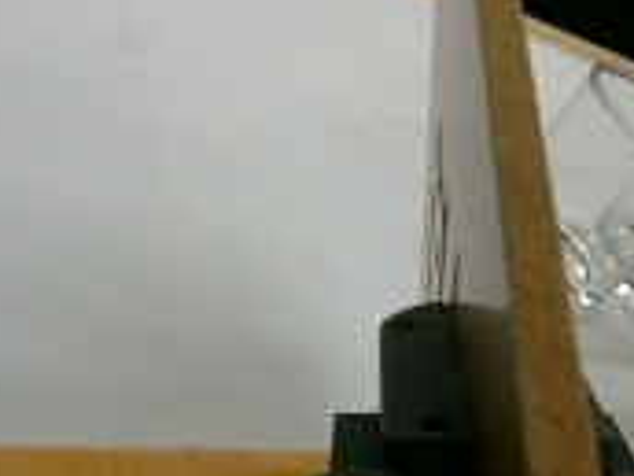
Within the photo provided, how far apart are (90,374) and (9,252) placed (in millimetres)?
44

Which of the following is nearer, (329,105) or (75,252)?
(75,252)

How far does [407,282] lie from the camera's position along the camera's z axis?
304mm

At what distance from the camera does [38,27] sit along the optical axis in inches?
12.25

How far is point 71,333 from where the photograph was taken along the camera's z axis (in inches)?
8.57

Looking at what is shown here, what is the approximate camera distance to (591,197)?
1.001ft

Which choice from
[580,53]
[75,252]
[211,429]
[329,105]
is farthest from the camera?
[580,53]

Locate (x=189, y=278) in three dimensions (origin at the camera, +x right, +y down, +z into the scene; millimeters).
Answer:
(-39, 13, 253)

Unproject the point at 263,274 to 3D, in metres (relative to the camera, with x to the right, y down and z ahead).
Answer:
(-0.017, 0.013, 0.269)

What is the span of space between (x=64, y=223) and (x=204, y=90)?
0.354 feet

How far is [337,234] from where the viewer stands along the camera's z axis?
305mm

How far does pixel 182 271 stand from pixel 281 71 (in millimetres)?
152

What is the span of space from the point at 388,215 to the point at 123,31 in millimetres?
129

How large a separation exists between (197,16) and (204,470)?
24.0 cm

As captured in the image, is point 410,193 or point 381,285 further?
point 410,193

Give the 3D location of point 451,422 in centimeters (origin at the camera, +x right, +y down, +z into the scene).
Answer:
(1.4, 2.0, 8.3)

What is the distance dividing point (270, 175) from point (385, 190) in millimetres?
57

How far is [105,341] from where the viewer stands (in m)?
0.221

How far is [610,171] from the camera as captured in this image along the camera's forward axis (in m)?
0.297

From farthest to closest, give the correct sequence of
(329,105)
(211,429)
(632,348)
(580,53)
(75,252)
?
(580,53) > (329,105) > (632,348) > (75,252) > (211,429)

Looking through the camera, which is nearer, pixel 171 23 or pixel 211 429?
pixel 211 429

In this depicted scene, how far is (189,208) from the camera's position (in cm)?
27.7

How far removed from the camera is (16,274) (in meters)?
0.224
